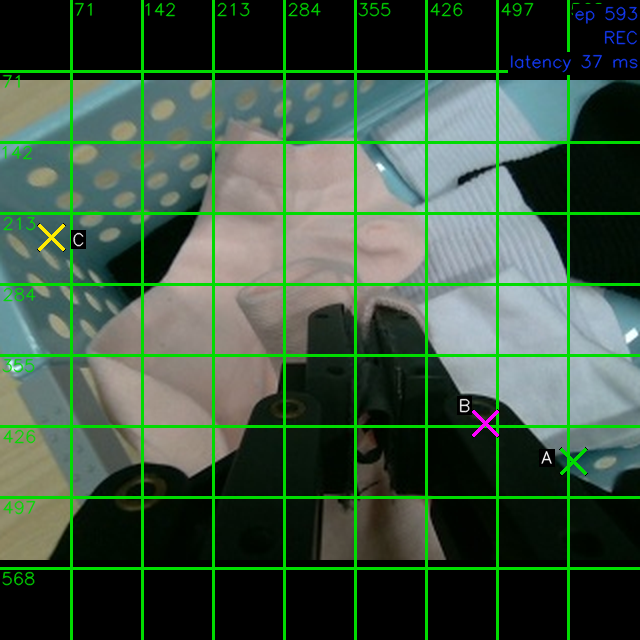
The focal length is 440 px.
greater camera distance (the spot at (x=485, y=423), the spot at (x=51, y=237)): the spot at (x=51, y=237)
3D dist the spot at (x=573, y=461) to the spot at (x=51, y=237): 231 mm
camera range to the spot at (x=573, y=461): 188 mm
